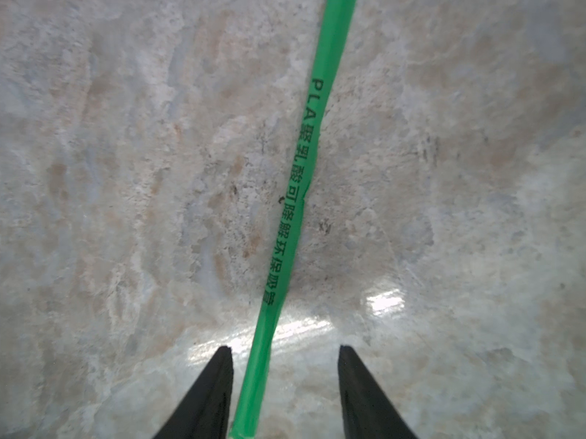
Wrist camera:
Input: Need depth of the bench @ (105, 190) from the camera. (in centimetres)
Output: The camera is 11.7 cm from the bench @ (105, 190).
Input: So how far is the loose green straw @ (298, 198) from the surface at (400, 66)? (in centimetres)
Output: Around 6.2 cm.
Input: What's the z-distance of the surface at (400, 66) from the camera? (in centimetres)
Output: 9.6 cm or so.
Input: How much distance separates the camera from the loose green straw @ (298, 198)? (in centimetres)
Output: Looks like 10.7 cm.
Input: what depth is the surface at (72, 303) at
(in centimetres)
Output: 12.9 cm, roughly.
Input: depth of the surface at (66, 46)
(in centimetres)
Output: About 10.7 cm from the camera.
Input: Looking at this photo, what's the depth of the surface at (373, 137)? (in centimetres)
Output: Close to 10.1 cm.
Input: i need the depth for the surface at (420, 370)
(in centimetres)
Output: About 11.7 cm.
